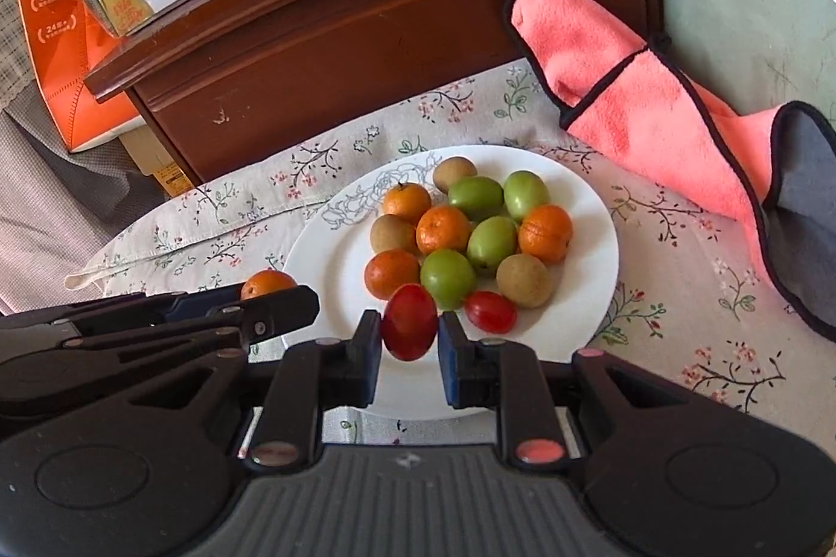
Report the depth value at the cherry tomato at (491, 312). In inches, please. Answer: 8.5 inches.
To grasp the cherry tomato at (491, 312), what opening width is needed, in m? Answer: 0.020 meters.
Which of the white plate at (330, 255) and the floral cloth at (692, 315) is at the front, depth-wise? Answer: The floral cloth.
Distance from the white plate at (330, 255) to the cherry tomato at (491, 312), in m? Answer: 0.122 meters.
